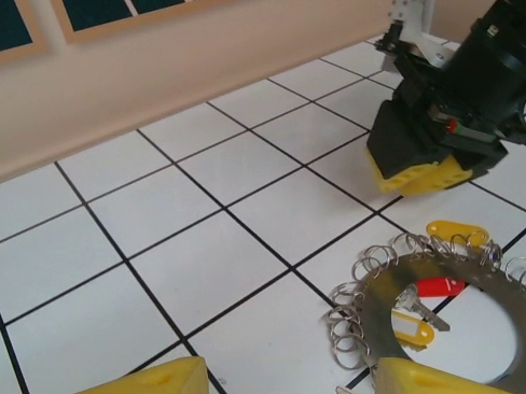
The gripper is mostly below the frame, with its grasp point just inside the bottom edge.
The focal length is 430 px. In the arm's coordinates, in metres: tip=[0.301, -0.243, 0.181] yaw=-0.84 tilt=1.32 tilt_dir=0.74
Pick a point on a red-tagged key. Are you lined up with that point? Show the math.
Red-tagged key: at (440, 286)
Going straight down, the gripper lands: below the image
Offset right in the image ≈ 0.106 m
Offset up in the image ≈ 0.164 m
Image right, in the arm's axes = (cos(yaw), sin(yaw)) = (cos(-0.84), sin(-0.84)) = (0.667, -0.745)
Image up, in the arm's axes = (-sin(yaw), cos(yaw)) = (0.745, 0.667)
Move = offset right · image right + offset up · image up = 0.106 · (0.667, -0.745) + 0.164 · (0.745, 0.667) = (0.193, 0.030) m
New position = tip + move = (0.301, -0.243) + (0.193, 0.030) = (0.494, -0.213) m
Length of the move = √(0.193² + 0.030²) = 0.195 m
Lined up (within 0.02 m)? 0.195 ≥ 0.02, so no
